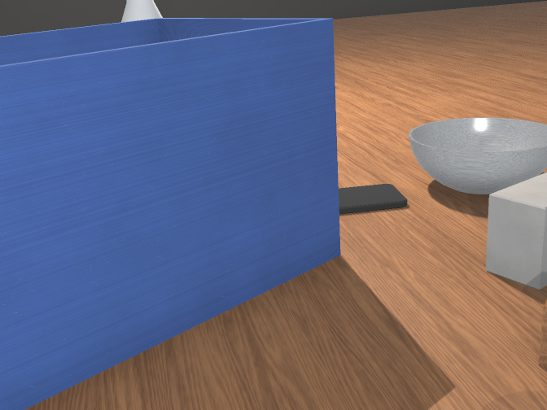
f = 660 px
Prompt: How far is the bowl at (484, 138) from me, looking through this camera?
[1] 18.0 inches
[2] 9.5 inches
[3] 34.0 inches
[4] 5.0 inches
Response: [3]

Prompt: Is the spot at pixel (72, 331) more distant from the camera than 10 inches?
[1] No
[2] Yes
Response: [2]

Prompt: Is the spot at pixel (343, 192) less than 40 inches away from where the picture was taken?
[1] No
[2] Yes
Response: [2]

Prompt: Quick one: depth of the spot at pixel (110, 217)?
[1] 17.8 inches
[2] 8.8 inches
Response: [1]

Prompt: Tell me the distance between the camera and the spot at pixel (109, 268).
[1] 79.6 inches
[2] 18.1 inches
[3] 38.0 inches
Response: [2]

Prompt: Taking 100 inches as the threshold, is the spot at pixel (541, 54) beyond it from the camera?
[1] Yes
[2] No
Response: [2]

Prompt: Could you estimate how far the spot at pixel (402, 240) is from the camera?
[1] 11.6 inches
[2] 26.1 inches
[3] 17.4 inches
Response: [2]

